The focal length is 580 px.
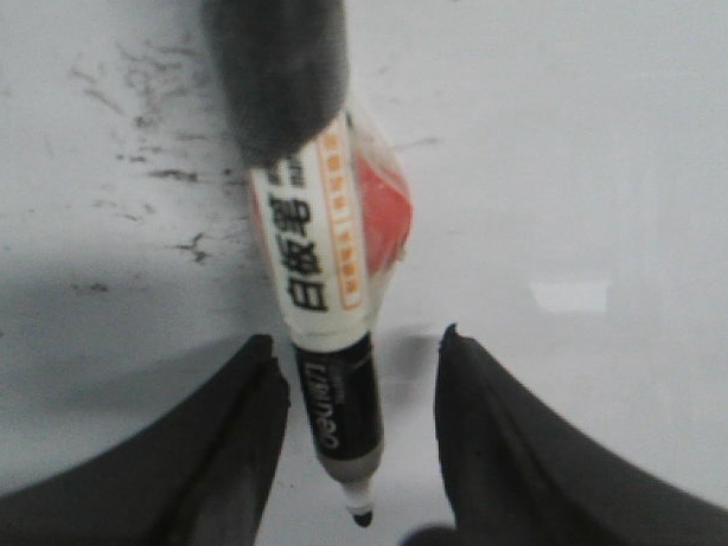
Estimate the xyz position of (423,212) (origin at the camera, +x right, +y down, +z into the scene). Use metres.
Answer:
(0.012, -0.012, 0.116)

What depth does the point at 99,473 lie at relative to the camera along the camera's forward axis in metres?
0.070

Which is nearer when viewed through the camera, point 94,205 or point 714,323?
point 94,205

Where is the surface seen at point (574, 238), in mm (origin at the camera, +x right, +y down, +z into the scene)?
(44, -7, 121)

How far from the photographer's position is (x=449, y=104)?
0.339 feet

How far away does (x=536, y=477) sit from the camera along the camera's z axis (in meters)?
0.074

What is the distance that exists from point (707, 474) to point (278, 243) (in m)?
0.152

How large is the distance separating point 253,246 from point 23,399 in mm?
72

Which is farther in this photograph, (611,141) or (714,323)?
(714,323)

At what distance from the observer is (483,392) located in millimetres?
94

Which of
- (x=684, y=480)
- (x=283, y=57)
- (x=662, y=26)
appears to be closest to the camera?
(x=283, y=57)

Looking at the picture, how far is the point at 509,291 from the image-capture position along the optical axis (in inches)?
5.07

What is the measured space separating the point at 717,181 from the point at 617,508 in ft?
0.260

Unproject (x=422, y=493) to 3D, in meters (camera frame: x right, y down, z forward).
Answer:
(0.017, 0.063, 0.171)

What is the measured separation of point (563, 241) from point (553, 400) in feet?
0.160

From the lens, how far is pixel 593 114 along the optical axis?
0.346 ft

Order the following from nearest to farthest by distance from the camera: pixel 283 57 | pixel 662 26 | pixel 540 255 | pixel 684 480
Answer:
1. pixel 283 57
2. pixel 662 26
3. pixel 540 255
4. pixel 684 480

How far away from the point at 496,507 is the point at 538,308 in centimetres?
5.6

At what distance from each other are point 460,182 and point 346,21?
0.122ft

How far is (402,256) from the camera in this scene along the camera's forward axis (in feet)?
0.397

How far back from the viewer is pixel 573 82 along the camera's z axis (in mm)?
102

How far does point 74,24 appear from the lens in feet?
0.305

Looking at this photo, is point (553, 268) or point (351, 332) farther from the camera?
point (553, 268)
